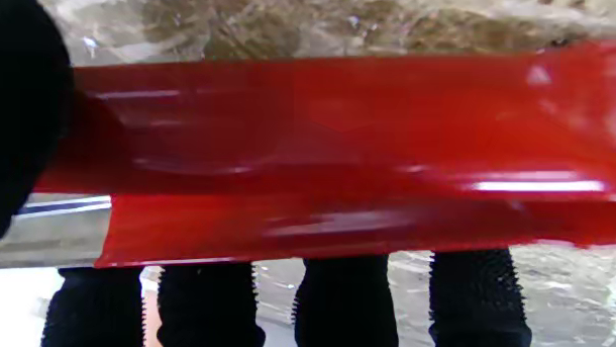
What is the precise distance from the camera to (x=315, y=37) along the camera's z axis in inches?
4.41

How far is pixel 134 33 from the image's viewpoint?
0.12 m

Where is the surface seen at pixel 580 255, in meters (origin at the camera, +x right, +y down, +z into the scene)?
(0.083, 0.026, 0.197)

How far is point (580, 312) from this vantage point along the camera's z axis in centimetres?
25.8

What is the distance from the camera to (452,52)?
0.11 meters

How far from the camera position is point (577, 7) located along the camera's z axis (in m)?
0.10

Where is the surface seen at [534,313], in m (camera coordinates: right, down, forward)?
(0.099, 0.063, 0.279)

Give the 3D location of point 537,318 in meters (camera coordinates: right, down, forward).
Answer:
(0.103, 0.067, 0.286)

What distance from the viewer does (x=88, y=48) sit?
130 mm

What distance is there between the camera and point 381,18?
0.341ft

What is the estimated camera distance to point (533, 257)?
0.21m

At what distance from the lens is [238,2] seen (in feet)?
0.34
